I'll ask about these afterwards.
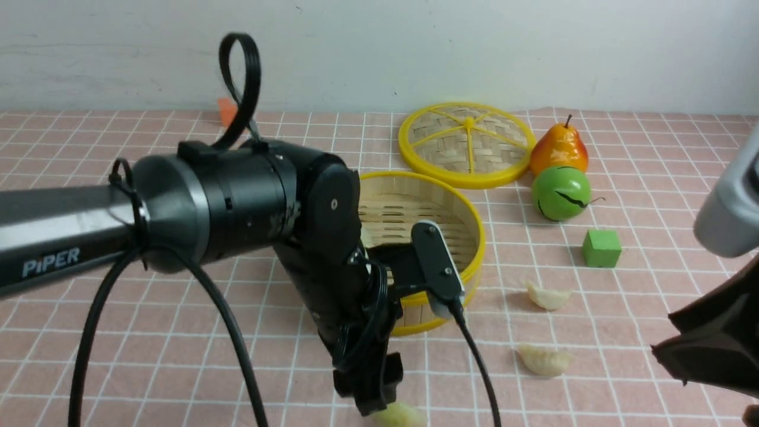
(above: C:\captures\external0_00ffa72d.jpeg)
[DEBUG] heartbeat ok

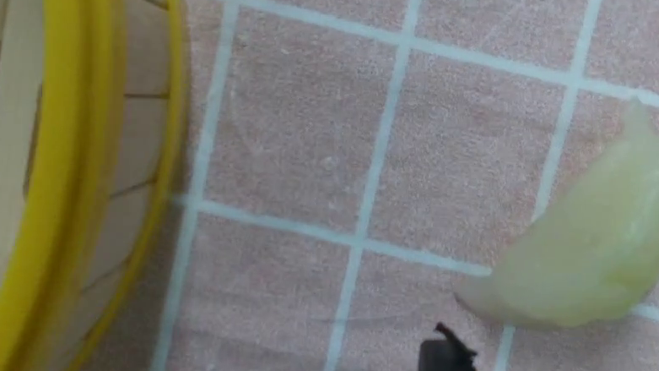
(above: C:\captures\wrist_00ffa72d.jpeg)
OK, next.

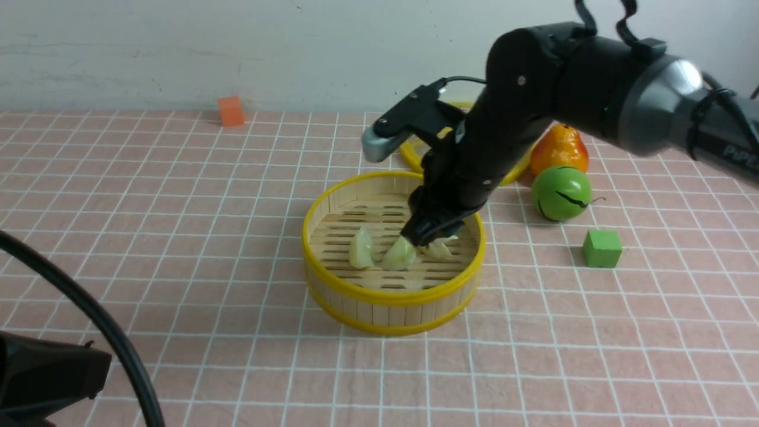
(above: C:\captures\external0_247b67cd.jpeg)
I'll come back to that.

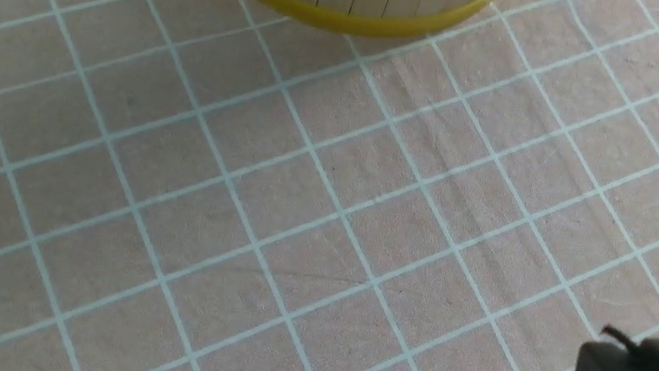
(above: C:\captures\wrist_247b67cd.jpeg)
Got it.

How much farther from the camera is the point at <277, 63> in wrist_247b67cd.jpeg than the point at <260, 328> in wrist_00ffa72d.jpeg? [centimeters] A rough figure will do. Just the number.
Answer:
24
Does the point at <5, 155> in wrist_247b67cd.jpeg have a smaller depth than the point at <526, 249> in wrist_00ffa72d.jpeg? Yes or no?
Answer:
no
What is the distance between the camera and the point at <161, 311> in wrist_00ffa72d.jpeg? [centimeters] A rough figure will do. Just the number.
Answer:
19
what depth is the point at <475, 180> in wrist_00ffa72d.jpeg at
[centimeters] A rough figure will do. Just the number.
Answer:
19
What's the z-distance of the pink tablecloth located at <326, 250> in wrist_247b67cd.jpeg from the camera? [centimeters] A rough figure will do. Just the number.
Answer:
39
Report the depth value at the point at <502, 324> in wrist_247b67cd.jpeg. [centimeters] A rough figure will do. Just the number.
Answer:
40
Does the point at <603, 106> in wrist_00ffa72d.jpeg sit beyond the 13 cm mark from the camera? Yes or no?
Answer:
yes
